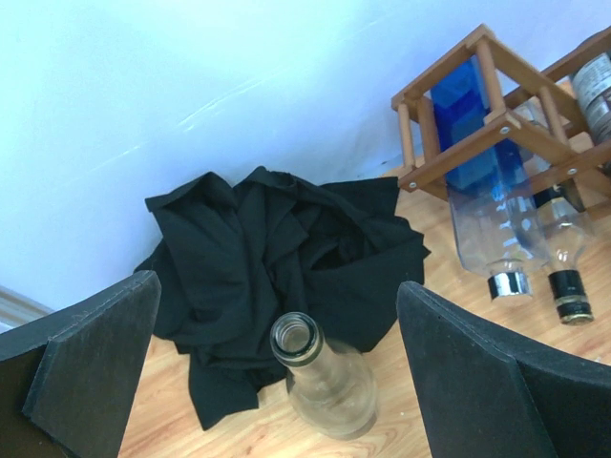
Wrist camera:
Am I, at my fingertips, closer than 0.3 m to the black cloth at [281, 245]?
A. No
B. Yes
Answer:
A
